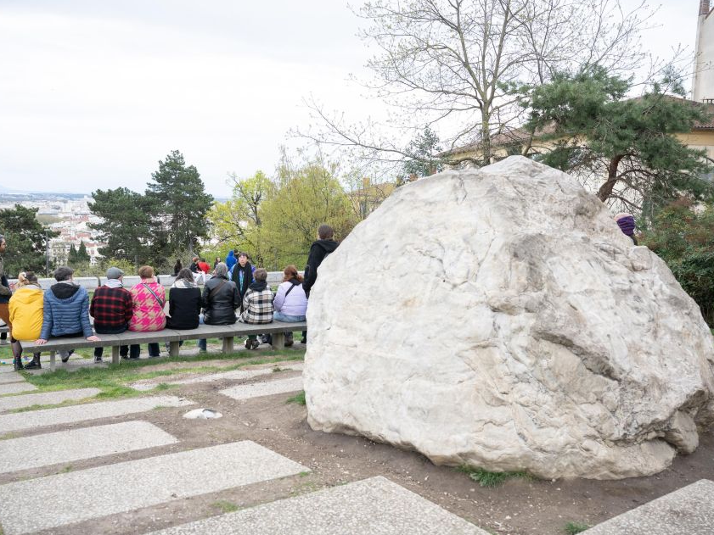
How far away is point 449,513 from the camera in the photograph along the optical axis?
3.27 m

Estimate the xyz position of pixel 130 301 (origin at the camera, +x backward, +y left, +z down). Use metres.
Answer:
(-7.78, 3.10, 0.46)

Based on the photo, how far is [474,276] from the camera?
13.2 ft

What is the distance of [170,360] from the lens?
807 cm

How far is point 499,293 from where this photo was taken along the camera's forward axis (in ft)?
12.5

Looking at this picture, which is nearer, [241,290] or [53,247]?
[241,290]

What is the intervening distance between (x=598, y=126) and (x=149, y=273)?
9.51 m

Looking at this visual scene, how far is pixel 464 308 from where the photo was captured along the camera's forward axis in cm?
391

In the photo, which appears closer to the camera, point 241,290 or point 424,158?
point 241,290

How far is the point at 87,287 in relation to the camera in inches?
979

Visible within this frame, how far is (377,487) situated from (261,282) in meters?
5.48

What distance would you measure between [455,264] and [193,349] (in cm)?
693

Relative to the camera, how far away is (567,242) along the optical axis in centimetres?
431

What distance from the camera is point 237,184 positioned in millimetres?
44225

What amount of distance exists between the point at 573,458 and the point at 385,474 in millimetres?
1204

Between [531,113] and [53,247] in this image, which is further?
[53,247]

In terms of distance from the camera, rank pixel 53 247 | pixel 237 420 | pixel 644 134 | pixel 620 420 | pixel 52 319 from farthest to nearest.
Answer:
pixel 53 247 > pixel 644 134 > pixel 52 319 > pixel 237 420 > pixel 620 420

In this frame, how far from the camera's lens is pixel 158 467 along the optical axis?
388cm

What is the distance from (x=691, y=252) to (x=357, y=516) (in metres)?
10.2

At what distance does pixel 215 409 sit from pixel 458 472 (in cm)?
257

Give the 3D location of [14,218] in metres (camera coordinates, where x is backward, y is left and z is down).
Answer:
(-40.72, 24.70, -3.55)

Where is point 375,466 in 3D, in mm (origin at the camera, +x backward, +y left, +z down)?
(-3965, -128, 1377)

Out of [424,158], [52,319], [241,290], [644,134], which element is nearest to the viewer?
[52,319]
